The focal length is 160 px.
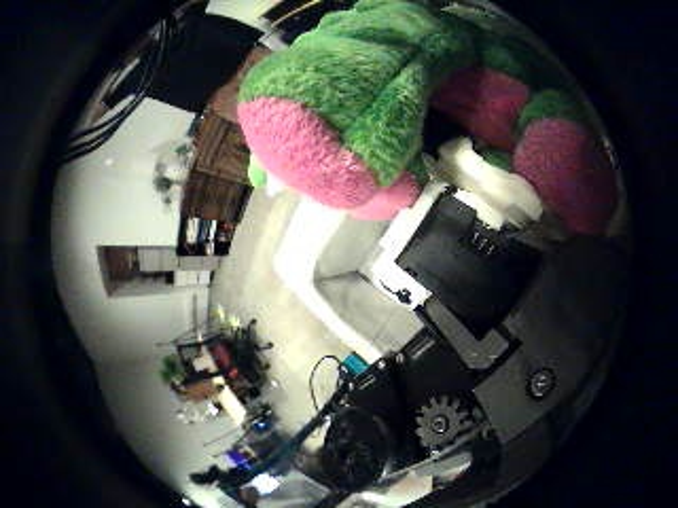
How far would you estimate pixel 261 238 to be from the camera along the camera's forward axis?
1.814 m

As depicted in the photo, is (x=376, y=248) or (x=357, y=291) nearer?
(x=357, y=291)

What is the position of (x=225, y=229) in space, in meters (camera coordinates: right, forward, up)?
(-1.695, 2.132, 0.317)

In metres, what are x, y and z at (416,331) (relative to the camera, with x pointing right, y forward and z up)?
(0.128, 0.224, -0.131)

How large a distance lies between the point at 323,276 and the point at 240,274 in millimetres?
2312

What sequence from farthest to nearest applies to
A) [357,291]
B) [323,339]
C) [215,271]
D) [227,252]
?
1. [215,271]
2. [227,252]
3. [323,339]
4. [357,291]

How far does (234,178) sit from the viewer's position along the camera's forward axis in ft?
5.359

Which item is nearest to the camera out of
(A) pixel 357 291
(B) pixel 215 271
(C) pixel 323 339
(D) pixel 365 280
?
(A) pixel 357 291

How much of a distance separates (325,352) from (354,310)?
4.746ft

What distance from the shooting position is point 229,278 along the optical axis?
2.260 meters

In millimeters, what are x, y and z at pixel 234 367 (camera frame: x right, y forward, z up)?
(-1189, 1375, -1359)

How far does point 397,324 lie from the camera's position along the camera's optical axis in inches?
8.66

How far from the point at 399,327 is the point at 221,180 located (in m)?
2.238

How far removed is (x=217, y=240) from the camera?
6.831 ft

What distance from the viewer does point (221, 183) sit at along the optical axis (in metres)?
1.594

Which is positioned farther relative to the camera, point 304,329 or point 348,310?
point 304,329

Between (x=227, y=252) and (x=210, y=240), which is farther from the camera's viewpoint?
(x=227, y=252)

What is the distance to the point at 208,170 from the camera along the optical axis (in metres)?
1.334

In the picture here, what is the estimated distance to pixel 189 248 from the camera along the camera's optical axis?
177.3 cm

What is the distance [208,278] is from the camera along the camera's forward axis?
2.545 m

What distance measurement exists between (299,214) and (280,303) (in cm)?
148.4

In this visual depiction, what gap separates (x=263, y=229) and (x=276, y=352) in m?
1.521

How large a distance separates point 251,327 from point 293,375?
35.28 inches
